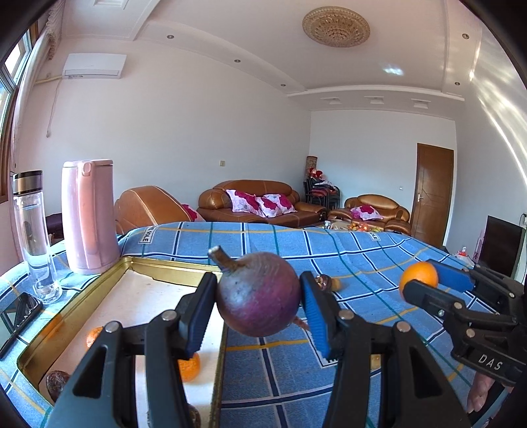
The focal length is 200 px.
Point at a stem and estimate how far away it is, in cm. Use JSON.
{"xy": [218, 256], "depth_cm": 9.9}
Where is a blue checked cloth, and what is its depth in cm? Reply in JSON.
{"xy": [277, 381], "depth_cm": 16.3}
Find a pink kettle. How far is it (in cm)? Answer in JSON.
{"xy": [88, 220], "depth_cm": 24.8}
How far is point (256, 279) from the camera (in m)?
0.097
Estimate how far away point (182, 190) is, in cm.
259.6
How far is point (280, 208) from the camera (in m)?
3.018
